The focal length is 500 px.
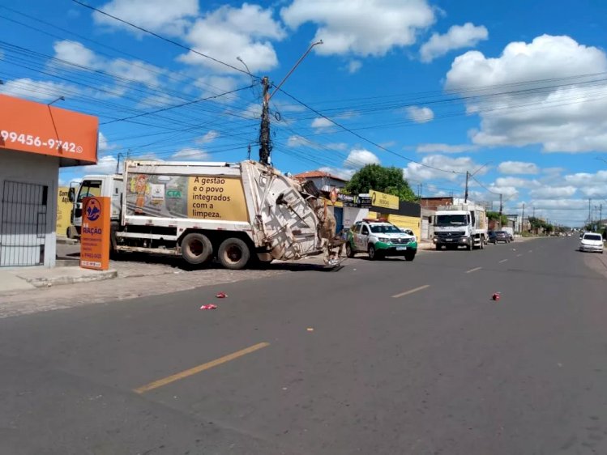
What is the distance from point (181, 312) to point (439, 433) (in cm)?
565

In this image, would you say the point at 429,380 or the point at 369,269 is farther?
the point at 369,269

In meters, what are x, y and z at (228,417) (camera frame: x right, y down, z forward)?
(-0.61, 1.54, 4.05)

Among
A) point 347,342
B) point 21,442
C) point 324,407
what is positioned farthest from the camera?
point 347,342

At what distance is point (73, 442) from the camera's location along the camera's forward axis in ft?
11.7

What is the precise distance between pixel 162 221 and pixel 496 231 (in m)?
55.9

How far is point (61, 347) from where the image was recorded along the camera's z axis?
6.06 meters

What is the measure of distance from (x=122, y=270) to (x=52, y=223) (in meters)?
2.44

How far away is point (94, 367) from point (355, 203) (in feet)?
103

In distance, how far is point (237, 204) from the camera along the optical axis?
1562 centimetres

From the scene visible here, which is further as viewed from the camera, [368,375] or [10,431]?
[368,375]

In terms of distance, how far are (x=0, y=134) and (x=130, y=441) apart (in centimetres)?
1006

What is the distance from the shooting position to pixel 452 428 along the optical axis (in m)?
3.94

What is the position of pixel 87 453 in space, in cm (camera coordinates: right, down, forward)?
(-148, 155, 340)

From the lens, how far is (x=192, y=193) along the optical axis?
52.7 feet

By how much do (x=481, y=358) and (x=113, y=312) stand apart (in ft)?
19.3

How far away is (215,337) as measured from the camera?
673cm

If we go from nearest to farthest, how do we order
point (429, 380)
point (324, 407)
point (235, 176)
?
point (324, 407) < point (429, 380) < point (235, 176)

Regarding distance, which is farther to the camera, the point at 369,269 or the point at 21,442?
the point at 369,269

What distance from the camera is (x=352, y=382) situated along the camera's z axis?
16.3 feet

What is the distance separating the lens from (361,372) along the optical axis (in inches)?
209

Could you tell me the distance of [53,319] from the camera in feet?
25.3

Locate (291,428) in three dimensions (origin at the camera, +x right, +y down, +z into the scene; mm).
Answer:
(-94, 1564, 3869)
